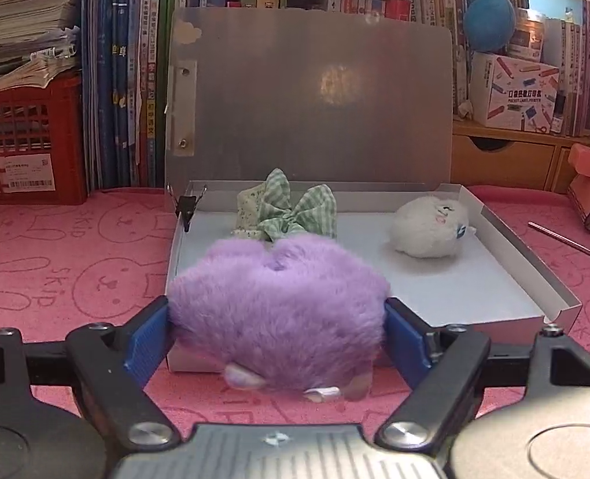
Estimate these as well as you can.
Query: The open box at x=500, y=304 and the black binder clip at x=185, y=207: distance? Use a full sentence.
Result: As the crow flies, the open box at x=500, y=304 to the black binder clip at x=185, y=207 is 27.6cm.
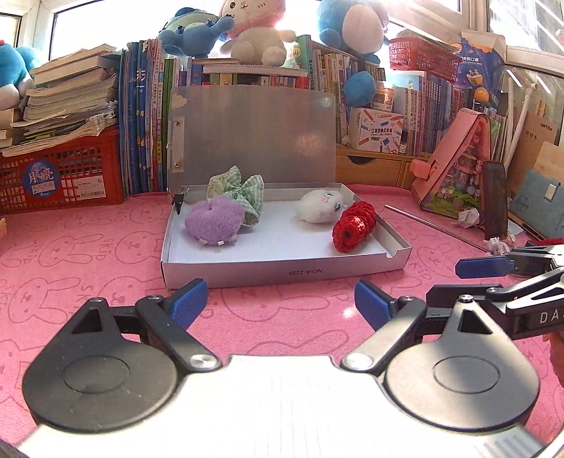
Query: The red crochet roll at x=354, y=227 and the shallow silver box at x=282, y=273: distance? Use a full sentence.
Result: As the crow flies, the red crochet roll at x=354, y=227 to the shallow silver box at x=282, y=273 is 11.5cm.
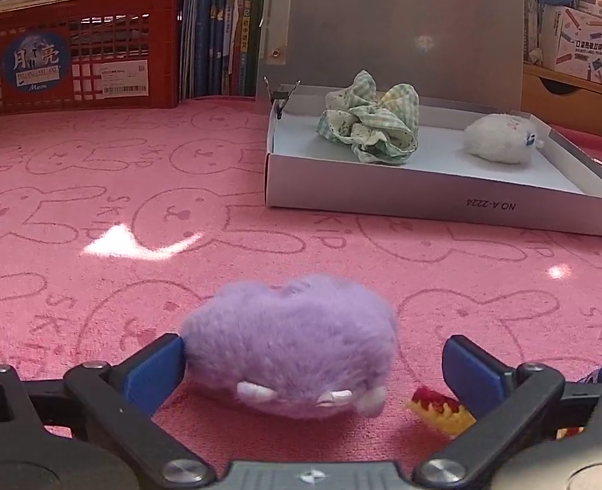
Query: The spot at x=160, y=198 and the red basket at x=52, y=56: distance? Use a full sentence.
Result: As the crow flies, the spot at x=160, y=198 to the red basket at x=52, y=56 is 32.1cm.
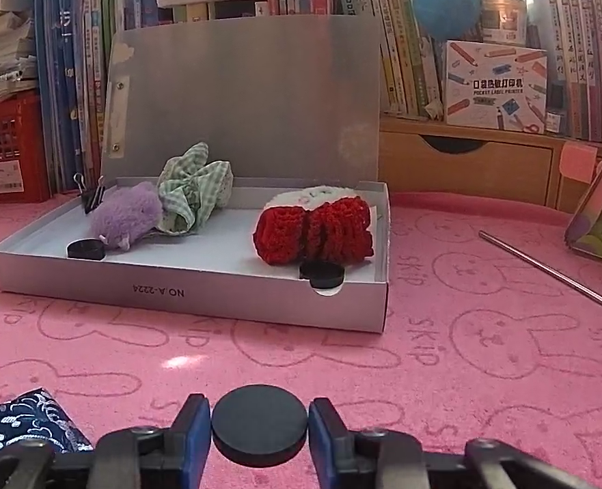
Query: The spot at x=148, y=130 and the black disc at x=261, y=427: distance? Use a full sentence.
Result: As the crow flies, the spot at x=148, y=130 to the black disc at x=261, y=427 is 49.2cm.
